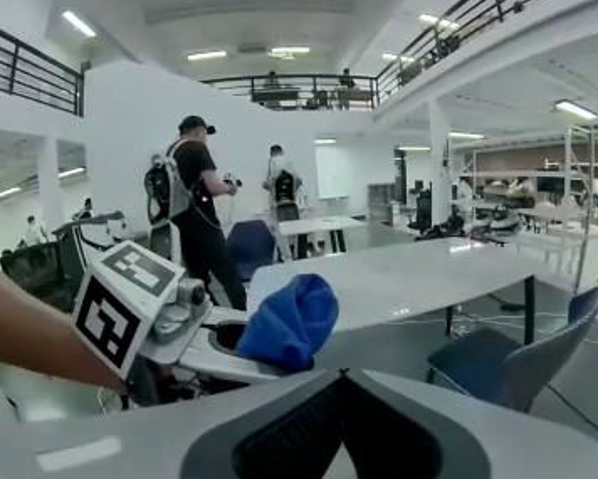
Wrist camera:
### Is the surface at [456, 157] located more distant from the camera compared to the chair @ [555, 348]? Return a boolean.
True

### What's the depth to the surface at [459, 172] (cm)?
About 311.4 cm

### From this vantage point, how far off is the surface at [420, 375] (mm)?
About 1162 mm

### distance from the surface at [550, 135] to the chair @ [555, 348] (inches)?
About 109.1 in

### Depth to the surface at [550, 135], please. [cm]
About 173.6 cm

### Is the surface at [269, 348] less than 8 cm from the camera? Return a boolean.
False

